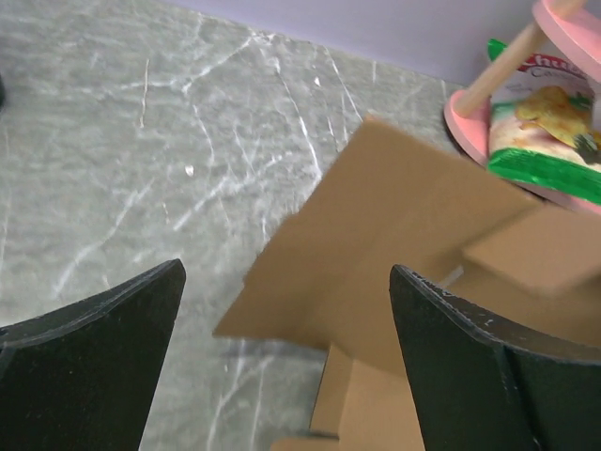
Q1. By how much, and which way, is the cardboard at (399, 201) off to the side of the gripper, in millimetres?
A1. Right 58 millimetres.

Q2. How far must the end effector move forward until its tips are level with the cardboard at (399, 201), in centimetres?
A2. Around 5.4 centimetres.

